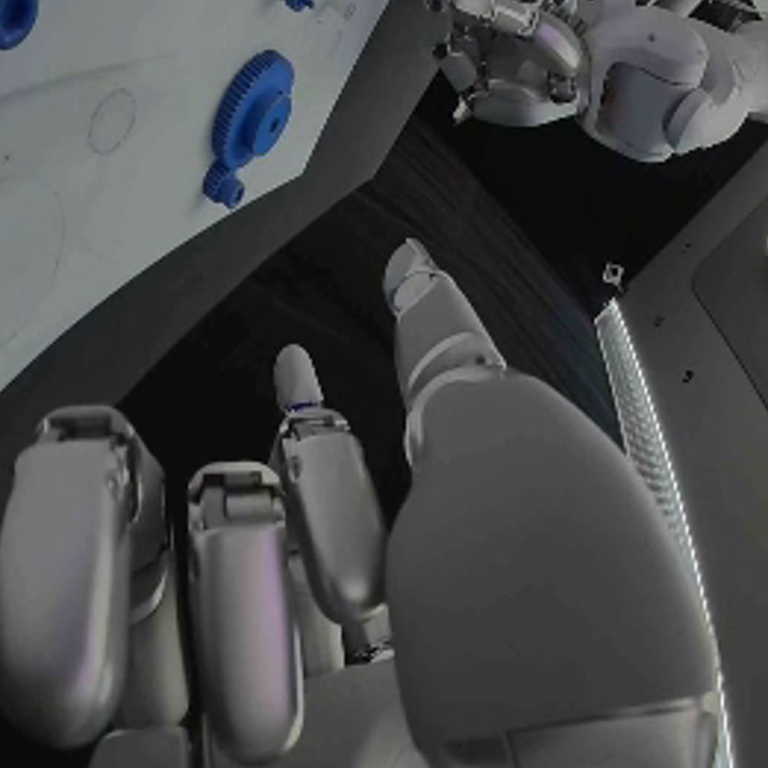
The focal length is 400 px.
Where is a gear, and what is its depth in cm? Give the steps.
Position in the image: (251, 110)
Edges: (218, 200), (277, 53)
Size in the image = sqrt((277 - 218)^2 + (200 - 53)^2) = 158 px
Actual size: about 7.6 cm
Distance = focal length * actual size / size in the image = 400 * 7.6 / 158 = 19.2 cm
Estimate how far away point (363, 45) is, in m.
0.274
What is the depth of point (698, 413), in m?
1.835
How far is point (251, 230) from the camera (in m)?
0.350
